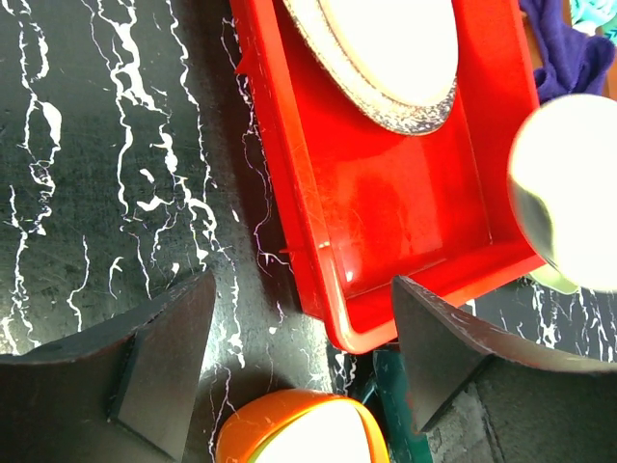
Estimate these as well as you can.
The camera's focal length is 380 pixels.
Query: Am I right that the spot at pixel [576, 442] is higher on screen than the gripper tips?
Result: no
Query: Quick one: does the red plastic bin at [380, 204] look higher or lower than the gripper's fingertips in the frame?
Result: higher
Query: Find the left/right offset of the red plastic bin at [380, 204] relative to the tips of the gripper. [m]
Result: 0.068 right
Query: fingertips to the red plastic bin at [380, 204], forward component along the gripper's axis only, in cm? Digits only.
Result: 17.4
